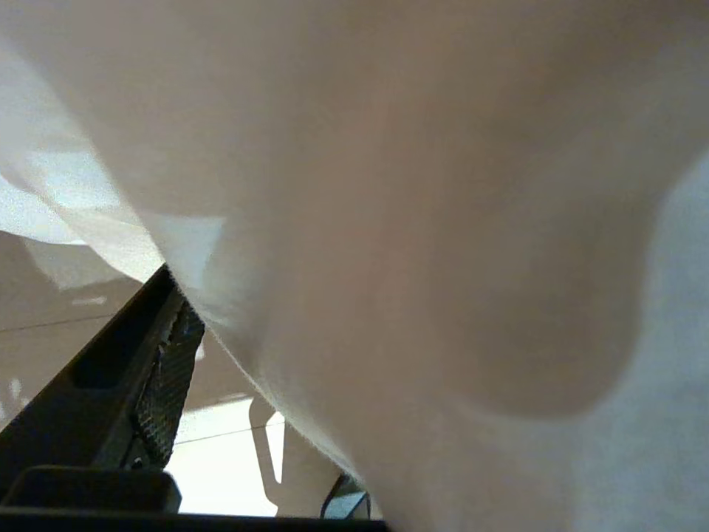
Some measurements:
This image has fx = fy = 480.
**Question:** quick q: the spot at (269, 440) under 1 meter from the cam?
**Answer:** Yes

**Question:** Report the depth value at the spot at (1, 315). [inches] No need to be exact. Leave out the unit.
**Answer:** 25

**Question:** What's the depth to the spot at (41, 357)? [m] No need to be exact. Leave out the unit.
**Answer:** 0.64

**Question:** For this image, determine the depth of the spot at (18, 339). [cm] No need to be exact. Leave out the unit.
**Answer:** 64

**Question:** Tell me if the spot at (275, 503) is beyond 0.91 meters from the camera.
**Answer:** No

